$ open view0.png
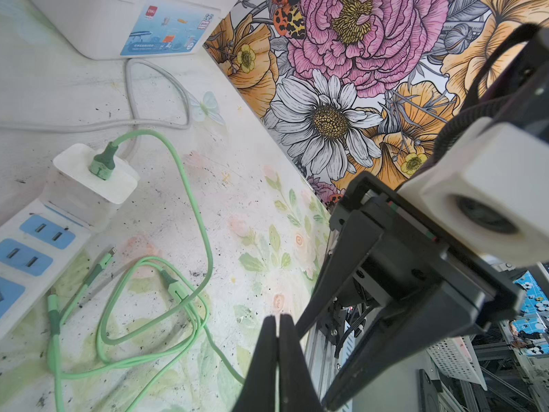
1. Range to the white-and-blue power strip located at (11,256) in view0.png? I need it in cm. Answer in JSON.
{"value_cm": 18.5}
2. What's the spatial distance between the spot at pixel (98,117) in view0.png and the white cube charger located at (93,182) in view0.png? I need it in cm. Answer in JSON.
{"value_cm": 16.8}
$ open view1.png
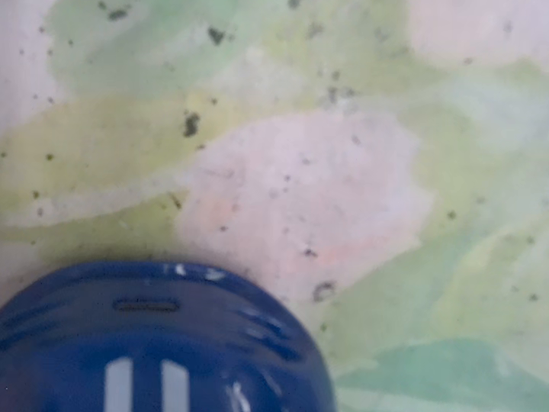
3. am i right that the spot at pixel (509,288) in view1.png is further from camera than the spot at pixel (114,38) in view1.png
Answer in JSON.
{"value": true}
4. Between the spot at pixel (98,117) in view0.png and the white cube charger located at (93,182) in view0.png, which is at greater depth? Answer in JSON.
{"value": "spot at pixel (98,117) in view0.png"}
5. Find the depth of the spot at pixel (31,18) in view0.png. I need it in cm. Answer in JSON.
{"value_cm": 30.2}
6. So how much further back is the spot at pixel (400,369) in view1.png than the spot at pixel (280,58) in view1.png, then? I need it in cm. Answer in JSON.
{"value_cm": 2.6}
